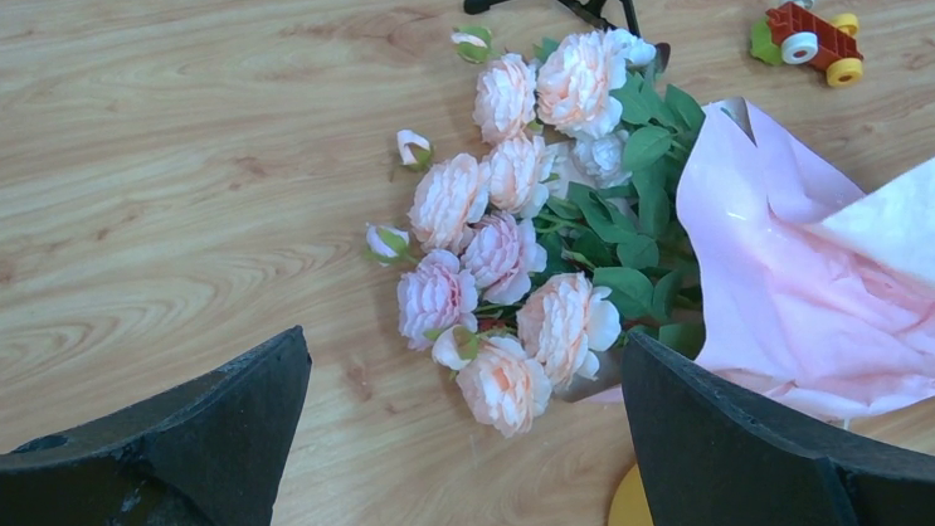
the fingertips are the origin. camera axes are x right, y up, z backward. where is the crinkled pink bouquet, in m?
(0.053, 0.038, -0.230)
